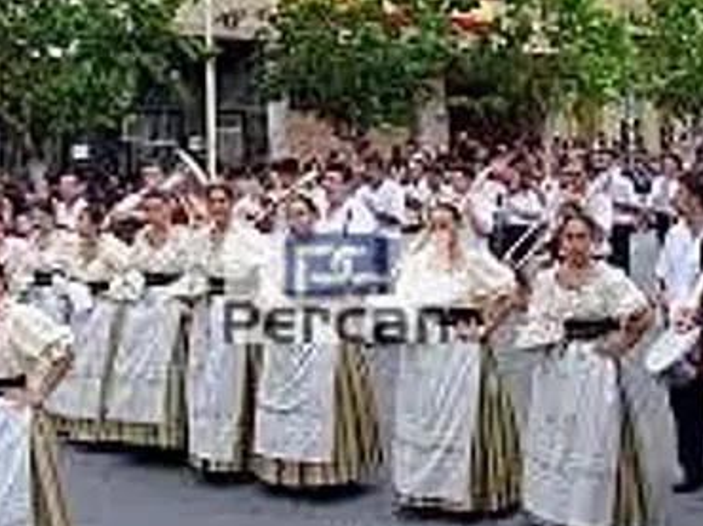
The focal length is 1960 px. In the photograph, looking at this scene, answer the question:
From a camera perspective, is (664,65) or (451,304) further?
(664,65)

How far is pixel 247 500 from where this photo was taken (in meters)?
10.6

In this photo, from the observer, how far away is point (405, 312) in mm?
10368

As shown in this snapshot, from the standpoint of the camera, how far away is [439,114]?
123 feet

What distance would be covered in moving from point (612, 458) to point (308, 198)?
3317mm

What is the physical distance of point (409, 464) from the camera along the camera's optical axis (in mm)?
9979

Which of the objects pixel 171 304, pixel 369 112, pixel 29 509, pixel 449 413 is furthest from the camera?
pixel 369 112

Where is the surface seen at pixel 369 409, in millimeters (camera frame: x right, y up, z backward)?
(98, -801, -10736)

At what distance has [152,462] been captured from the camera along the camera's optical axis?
38.6 ft

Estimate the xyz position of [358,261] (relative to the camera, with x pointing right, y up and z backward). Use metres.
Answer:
(0.04, 0.01, -12.92)

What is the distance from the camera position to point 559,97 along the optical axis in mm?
36476

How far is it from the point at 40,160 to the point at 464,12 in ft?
37.7

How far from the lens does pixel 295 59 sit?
28582 mm

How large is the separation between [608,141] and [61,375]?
101 feet

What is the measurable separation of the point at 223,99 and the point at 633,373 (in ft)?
67.9

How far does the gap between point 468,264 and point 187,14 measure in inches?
733

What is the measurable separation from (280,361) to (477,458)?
1.40 m

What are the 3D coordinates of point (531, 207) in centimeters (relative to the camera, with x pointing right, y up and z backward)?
(184, 56, -2009)

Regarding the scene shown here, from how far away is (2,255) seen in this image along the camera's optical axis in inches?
490

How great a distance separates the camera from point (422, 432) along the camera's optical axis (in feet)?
32.6

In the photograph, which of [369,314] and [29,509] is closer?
[29,509]

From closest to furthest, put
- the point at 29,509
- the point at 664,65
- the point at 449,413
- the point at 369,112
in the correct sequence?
the point at 29,509 < the point at 449,413 < the point at 369,112 < the point at 664,65

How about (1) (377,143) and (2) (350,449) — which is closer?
(2) (350,449)
